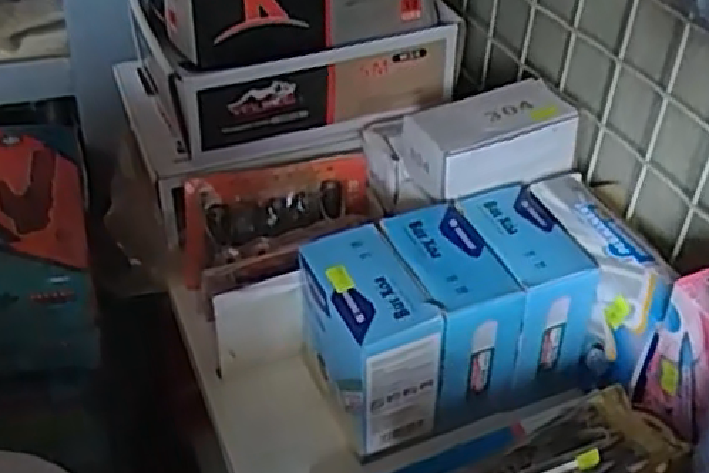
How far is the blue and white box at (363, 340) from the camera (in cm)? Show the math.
Edges: (339, 231), (417, 440)
Real span ~ 13.9 cm
Span in the image = sqrt((417 - 339)**2 + (440 - 231)**2) = 223 px
Focal length ~ 880 px
Depth = focal length * real span / span in the image = 880 * 13.9 / 223 = 54.9 cm
